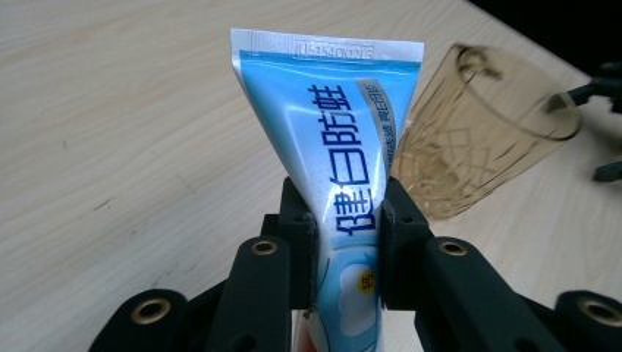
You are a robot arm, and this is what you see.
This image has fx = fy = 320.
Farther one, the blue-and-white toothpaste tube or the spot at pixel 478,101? the spot at pixel 478,101
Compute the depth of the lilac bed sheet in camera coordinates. I don't see any lilac bed sheet in this image.
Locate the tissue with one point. No tissue in view, so I can't say.
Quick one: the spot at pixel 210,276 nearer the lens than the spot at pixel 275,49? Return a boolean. false
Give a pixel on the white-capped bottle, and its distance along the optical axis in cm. This photo doesn't show any white-capped bottle.
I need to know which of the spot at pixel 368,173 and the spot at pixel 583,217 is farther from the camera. the spot at pixel 583,217
